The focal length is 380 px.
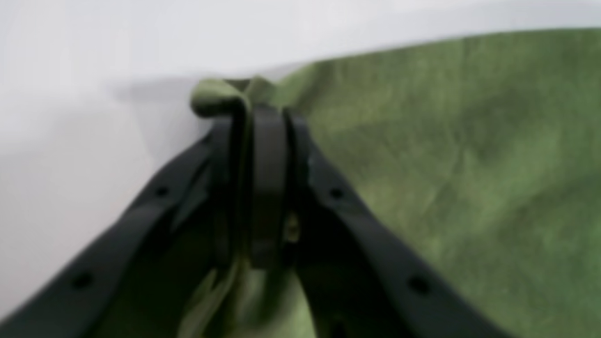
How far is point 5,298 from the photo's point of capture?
11.0cm

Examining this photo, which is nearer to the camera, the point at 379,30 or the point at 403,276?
the point at 403,276

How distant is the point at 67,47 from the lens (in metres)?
0.114

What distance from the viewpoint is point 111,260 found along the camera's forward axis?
0.205 feet

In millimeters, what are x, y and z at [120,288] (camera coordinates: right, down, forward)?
(-29, 20, 59)

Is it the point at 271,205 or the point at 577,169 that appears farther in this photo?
the point at 577,169

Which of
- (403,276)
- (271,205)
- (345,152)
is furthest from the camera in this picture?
(345,152)

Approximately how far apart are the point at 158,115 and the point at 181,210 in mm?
51

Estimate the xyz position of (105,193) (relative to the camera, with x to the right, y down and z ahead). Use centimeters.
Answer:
(-6.3, 0.8, 11.5)

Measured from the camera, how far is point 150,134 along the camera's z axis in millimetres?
118

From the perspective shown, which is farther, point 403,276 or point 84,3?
point 84,3

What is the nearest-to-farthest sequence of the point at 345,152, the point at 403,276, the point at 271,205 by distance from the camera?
the point at 403,276 < the point at 271,205 < the point at 345,152

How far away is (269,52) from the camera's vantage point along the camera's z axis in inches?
4.92

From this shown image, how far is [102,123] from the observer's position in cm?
11.5

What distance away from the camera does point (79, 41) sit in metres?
0.114

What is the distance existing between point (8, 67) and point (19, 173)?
0.035 meters

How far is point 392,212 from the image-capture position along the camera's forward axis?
134 mm

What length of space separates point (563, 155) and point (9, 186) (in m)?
0.197

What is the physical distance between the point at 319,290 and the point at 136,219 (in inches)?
1.72

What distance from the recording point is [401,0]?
0.438ft

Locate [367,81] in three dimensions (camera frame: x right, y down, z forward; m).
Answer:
(0.022, -0.030, 0.131)

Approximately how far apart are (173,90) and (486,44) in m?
0.113

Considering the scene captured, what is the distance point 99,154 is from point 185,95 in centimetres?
3.4
